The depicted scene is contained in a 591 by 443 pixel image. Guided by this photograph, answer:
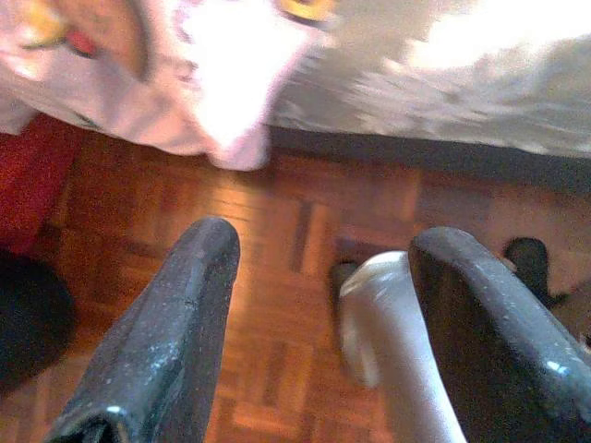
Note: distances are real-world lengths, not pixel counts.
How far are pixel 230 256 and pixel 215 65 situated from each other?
177 mm

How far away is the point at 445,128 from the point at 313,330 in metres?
0.444

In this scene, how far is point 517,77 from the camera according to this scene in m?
0.259

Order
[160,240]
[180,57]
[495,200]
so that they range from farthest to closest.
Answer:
1. [160,240]
2. [495,200]
3. [180,57]

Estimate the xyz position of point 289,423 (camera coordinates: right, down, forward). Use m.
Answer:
(-0.011, 0.371, 0.680)

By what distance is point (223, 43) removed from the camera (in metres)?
0.227

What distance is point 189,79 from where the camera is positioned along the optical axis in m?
0.231

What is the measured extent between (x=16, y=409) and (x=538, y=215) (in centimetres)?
107.7

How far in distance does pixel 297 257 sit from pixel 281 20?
18.75 inches

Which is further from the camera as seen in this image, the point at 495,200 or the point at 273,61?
the point at 495,200

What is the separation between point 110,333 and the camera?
0.060 meters

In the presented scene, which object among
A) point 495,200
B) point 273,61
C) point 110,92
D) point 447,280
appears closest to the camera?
point 447,280

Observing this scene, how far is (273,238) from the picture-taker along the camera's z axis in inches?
26.79

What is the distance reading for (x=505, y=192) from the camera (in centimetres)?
63.6

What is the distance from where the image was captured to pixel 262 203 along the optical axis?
68.2 cm

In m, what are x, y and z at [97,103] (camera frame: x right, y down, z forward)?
(-0.175, -0.104, 0.327)

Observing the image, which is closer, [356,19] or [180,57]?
[180,57]

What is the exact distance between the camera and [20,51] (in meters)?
0.275

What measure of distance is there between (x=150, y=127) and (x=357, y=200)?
1.306 ft

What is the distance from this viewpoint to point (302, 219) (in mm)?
675

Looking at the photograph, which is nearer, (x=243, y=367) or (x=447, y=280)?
(x=447, y=280)

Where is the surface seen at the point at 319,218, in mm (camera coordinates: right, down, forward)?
(44, -6, 672)

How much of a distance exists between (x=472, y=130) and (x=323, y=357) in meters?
0.477
